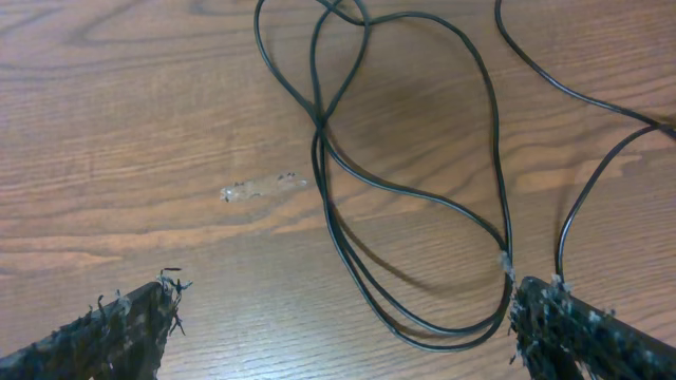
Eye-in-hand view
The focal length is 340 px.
### What's the camera depth reading for point x=193, y=86? (Unit: cm) Just the number.
35.0

### What's the camera depth reading for point x=50, y=354? (Unit: cm) Just the number.
6.1

### What's the camera depth reading for point x=438, y=42? (Unit: cm) Just the number.
34.8

### What's the camera depth reading for point x=359, y=268? (Unit: cm) Just the number.
30.3

### What's the camera depth reading for point x=409, y=230? (Unit: cm) Just the number.
30.8

### What's the camera depth reading for point x=398, y=162? (Unit: cm) Just the number.
32.2

### Judging from the image, how far is point x=438, y=42 from point x=50, y=354? (Unit: cm) Just the number.
37.2

### Along the viewing direction, how far away is point x=448, y=352? (Unit: cm) Just the number.
28.4

